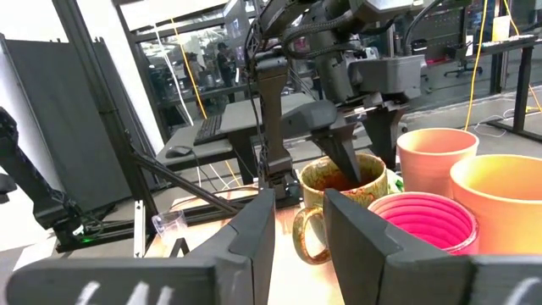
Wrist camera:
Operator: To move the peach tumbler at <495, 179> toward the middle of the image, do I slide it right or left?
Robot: Left
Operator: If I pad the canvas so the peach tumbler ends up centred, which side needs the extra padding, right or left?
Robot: Right
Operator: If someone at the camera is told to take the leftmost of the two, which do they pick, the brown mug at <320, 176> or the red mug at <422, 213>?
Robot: The brown mug
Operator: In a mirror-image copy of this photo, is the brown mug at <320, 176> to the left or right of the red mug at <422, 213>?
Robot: Right
